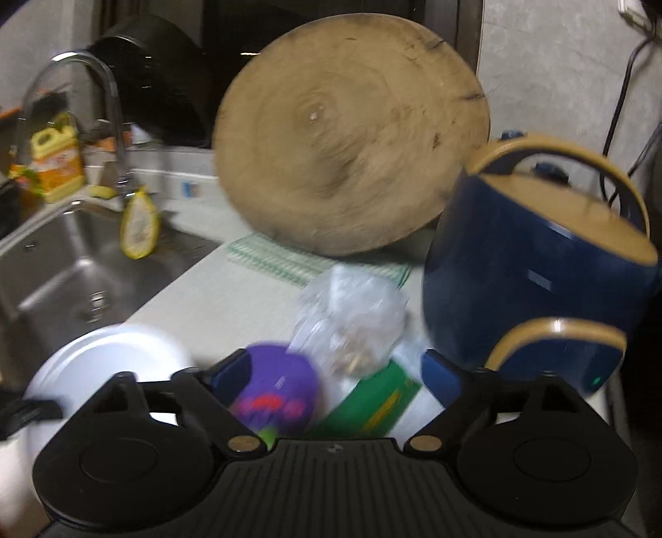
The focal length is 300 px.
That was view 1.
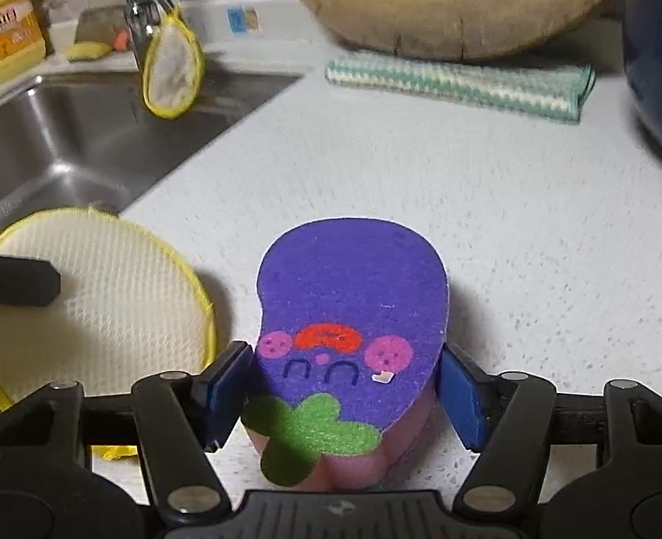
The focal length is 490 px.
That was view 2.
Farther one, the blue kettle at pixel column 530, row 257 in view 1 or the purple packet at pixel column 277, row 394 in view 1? The purple packet
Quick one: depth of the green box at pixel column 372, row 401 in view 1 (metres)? Approx. 0.221 m
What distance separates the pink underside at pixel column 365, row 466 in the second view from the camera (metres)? Approx. 0.118 m
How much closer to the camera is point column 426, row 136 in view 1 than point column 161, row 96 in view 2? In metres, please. 0.244 m
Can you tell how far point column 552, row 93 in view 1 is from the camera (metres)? Approx. 0.252 m
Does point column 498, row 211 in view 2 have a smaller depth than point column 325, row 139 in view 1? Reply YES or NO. YES
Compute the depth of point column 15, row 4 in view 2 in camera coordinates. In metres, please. Approx. 0.727 m
